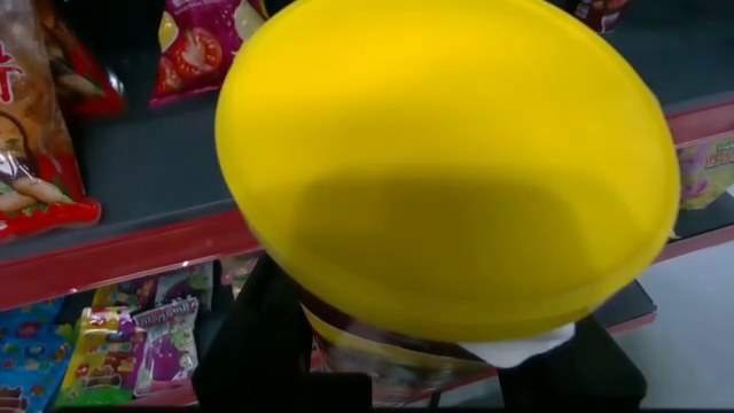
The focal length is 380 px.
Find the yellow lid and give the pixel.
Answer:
(447, 162)

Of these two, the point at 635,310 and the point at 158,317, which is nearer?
the point at 158,317

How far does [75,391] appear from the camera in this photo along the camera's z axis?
59.5 centimetres

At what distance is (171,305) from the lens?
0.669 metres

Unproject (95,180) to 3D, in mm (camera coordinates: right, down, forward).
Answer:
(-241, -27, 330)

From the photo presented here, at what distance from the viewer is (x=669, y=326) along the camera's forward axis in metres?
1.199

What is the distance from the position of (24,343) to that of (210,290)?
0.321 meters

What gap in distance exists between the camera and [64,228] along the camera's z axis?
294 mm

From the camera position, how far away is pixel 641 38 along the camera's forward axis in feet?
1.496

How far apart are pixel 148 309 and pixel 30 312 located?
0.231m

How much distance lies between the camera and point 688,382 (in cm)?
111.0

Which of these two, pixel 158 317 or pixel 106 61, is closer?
pixel 106 61

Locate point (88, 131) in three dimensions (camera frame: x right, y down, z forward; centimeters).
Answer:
(-28.4, -8.2, 37.8)

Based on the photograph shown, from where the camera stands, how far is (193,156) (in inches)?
13.57

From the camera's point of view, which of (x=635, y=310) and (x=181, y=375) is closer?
(x=181, y=375)

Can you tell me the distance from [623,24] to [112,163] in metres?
0.609

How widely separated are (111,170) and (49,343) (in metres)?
0.533

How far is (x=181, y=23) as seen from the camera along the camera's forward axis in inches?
14.29
